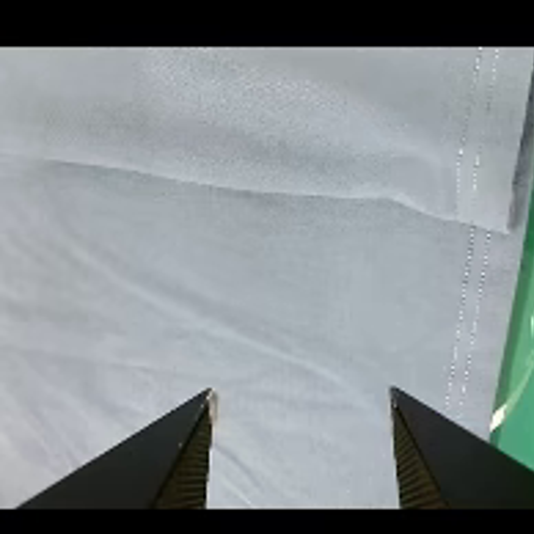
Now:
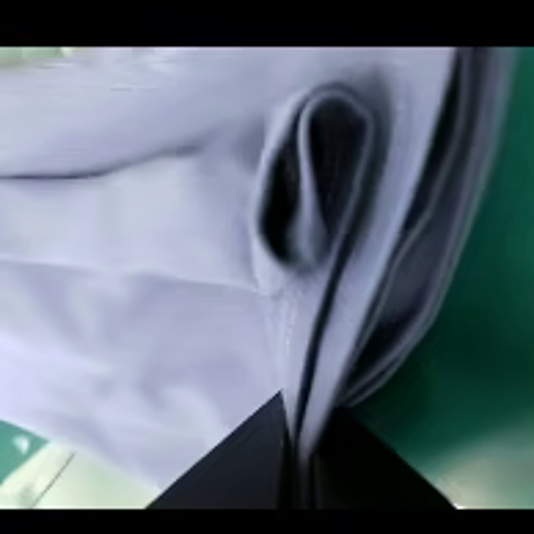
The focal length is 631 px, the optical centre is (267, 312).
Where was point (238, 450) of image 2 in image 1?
on the gripper
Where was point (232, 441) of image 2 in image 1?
on the gripper
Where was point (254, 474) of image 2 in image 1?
on the gripper
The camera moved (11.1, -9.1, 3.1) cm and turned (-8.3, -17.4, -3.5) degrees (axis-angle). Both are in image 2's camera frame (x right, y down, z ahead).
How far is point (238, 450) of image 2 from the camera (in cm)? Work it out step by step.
Match in image 1: it moves with the camera, so can't triangulate
Depth ≈ 12.6 cm
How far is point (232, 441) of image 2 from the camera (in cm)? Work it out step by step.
Match in image 1: it moves with the camera, so can't triangulate
Depth ≈ 13.0 cm
